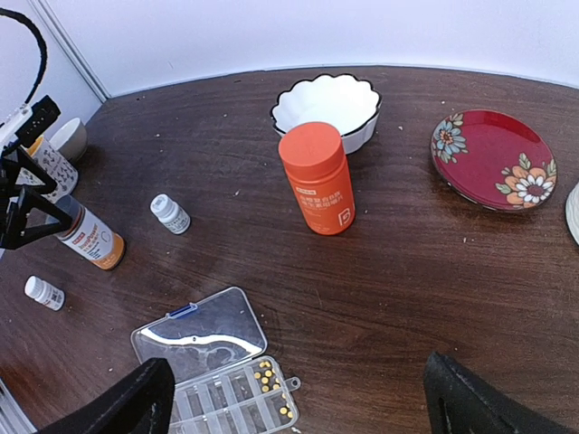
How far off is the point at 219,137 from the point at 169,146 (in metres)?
0.098

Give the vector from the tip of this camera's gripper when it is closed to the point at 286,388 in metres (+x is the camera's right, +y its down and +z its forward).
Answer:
(-0.008, 0.089, 0.134)

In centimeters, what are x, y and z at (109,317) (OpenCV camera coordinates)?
(-23.0, 12.8, 32.0)

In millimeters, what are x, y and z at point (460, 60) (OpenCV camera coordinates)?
(284, -265, 427)

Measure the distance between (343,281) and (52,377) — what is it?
0.407 m

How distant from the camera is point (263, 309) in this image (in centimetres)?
28.4

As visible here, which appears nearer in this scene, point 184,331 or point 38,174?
point 184,331

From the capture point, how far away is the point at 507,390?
183 mm

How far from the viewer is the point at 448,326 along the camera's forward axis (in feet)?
0.756

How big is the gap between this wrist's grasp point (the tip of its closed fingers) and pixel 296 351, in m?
0.175

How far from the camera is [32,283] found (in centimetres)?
31.0

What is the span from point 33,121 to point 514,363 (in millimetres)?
495

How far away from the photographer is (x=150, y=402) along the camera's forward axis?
0.253ft

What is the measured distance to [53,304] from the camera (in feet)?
1.106

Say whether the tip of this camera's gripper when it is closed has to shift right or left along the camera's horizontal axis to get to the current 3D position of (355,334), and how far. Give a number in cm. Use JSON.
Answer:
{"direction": "right", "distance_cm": 5.2}

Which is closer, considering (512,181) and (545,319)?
(545,319)

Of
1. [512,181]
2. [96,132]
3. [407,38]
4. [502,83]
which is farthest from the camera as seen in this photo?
[96,132]

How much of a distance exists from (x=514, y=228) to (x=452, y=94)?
9.02 inches

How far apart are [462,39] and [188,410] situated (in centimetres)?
61.9

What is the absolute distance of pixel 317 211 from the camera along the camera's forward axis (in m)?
0.276

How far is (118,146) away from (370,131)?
48.7cm

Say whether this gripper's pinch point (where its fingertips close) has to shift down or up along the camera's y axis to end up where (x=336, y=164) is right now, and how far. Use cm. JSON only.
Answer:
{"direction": "up", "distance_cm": 9.4}

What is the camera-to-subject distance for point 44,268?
0.405 meters

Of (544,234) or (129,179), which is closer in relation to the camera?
(544,234)

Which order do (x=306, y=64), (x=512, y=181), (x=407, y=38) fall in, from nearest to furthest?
(x=512, y=181), (x=407, y=38), (x=306, y=64)

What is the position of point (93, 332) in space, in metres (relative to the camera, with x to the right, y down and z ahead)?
(-0.255, 0.149, 0.313)

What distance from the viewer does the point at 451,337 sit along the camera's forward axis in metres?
0.224
